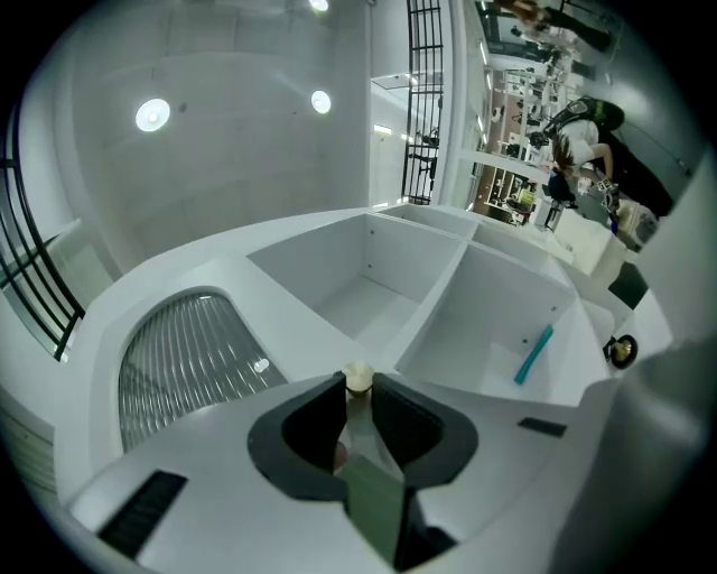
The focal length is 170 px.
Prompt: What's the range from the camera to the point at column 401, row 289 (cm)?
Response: 59.0 centimeters.

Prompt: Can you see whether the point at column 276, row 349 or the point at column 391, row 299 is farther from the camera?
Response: The point at column 391, row 299.

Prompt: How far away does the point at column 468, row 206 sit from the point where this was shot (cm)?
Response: 484.4 centimeters.

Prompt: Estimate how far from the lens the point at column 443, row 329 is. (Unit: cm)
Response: 47.0 centimeters.

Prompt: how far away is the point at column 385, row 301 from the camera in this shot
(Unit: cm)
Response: 57.1 centimeters.

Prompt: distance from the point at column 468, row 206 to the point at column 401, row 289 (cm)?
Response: 624.4 centimeters.

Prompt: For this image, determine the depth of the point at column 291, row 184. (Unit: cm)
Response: 383.5 centimeters.

